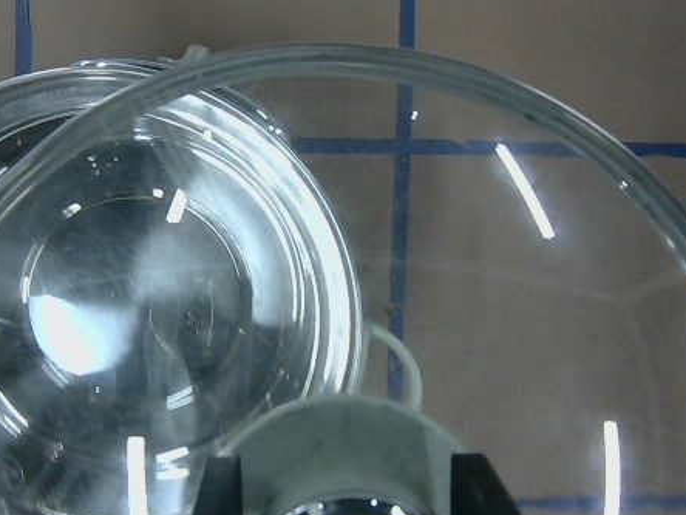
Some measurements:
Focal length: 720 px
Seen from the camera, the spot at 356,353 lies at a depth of 34cm.
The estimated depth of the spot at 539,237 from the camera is 48cm.
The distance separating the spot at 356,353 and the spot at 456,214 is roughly 16cm.
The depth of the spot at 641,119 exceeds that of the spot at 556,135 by 28cm.
